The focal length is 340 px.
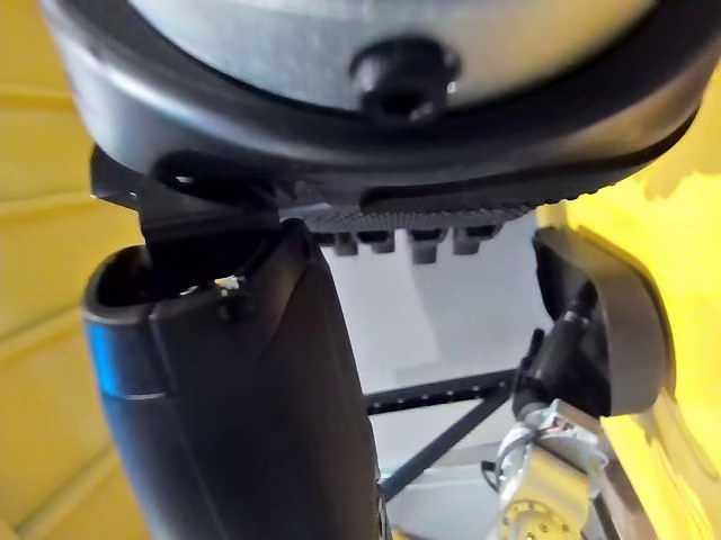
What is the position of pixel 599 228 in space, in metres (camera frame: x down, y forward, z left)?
(-0.041, 0.305, -0.208)

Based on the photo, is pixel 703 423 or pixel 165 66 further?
pixel 703 423

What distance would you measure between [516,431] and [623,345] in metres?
0.11

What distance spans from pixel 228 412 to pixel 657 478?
36.0 cm

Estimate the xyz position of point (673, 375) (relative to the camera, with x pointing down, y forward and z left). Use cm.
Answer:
(6.8, 22.7, -20.5)

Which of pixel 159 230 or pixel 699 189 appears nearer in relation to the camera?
pixel 159 230

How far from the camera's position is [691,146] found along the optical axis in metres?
0.17

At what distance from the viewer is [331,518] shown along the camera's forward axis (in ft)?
0.25

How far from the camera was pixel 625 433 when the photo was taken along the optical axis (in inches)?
12.64

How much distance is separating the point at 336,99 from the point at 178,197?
0.116ft

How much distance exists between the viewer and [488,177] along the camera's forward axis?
0.208ft

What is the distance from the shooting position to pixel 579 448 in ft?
0.86

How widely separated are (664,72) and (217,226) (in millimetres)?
81

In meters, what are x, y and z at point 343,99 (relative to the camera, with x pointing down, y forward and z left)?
(-0.029, 0.057, 0.004)

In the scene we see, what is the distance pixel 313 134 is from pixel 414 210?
2.7cm

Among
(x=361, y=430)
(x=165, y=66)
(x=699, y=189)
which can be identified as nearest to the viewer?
(x=165, y=66)

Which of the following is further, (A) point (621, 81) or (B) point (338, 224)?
(B) point (338, 224)

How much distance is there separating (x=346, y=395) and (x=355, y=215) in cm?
4.3

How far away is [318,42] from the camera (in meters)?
0.05

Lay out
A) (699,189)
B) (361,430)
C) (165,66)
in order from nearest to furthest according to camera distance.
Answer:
1. (165,66)
2. (361,430)
3. (699,189)

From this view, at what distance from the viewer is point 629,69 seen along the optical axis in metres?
0.05

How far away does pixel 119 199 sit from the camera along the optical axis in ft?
0.23

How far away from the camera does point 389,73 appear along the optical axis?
2.01 inches
